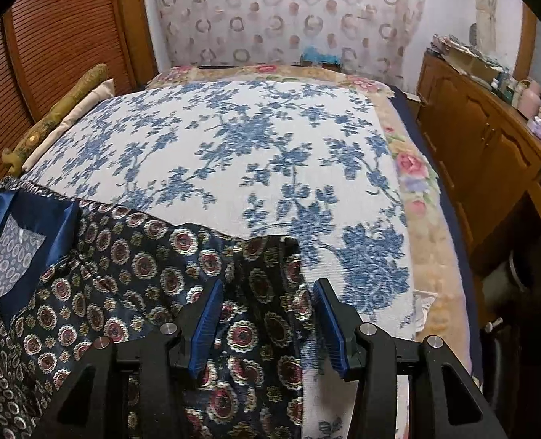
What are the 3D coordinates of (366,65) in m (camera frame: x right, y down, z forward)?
(0.746, -1.202, 1.452)

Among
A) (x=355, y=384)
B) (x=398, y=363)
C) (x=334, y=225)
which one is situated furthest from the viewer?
(x=334, y=225)

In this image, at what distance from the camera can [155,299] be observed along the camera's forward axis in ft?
0.380

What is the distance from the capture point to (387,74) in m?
1.450

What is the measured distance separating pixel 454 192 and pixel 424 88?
93.4cm

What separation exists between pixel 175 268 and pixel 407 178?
62.3 cm

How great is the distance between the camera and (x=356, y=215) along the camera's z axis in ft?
0.519

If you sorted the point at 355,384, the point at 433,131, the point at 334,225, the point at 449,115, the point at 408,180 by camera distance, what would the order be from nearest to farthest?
1. the point at 355,384
2. the point at 334,225
3. the point at 408,180
4. the point at 449,115
5. the point at 433,131

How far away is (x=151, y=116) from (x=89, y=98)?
0.801 feet

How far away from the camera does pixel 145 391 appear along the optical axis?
44mm

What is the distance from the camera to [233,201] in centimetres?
16.5

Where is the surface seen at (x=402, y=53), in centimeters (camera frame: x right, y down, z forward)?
(101.8, -129.2, 128.1)

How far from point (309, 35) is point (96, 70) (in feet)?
5.511

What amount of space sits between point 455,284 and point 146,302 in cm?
51.2

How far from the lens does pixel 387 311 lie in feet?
0.397

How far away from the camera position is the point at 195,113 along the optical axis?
0.249m

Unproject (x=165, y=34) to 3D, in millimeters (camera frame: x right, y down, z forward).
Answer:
(-977, -1721, 1542)

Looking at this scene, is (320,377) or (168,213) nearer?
(320,377)

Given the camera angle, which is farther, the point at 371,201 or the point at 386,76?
the point at 386,76

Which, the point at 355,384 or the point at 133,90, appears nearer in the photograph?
the point at 355,384

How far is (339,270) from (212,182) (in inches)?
4.35

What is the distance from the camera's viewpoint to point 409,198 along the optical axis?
511 mm

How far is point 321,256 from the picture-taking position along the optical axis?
140mm
